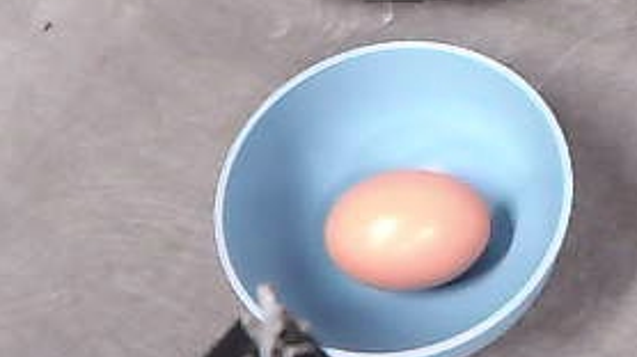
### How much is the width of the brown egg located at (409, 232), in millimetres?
It's about 58 millimetres across.

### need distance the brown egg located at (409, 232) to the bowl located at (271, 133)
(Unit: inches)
They're about 2.6 inches apart.

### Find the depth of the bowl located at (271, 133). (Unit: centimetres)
Approximately 38.1 centimetres.

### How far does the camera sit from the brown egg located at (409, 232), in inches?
The camera is 13.6 inches from the brown egg located at (409, 232).

